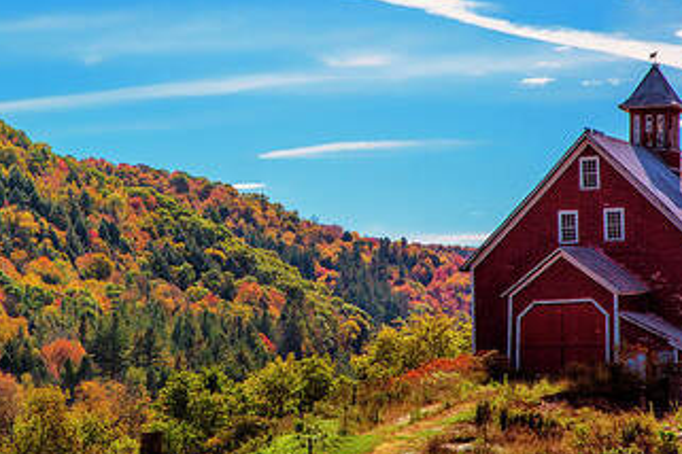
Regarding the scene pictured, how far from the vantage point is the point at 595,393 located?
4091 cm

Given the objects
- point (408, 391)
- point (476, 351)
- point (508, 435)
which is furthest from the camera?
point (476, 351)

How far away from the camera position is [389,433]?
1523 inches

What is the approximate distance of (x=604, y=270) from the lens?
48.0 metres

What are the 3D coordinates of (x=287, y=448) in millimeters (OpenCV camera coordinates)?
(-1781, 7384, 38016)

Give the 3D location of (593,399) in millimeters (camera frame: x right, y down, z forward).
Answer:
(8790, 6017, 40121)

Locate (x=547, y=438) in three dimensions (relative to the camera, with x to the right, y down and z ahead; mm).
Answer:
(6322, 6488, 35413)

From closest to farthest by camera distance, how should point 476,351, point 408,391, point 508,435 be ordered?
point 508,435, point 408,391, point 476,351

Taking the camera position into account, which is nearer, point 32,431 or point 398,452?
point 398,452

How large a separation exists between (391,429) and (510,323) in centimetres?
1139

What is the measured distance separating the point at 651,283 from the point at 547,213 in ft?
18.6

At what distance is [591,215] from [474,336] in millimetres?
7679

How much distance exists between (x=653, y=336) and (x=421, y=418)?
11335 mm

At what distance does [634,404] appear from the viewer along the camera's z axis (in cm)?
4018

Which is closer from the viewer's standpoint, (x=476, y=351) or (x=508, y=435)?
(x=508, y=435)

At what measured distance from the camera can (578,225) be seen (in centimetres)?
5175

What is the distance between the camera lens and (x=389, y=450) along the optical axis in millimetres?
36127

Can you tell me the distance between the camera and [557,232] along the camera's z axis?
171 ft

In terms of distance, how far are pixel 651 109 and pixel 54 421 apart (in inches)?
1293

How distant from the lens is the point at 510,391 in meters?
41.8

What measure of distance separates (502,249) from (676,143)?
1183cm

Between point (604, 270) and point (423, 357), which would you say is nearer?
point (604, 270)

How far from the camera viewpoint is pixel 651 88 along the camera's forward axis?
191ft
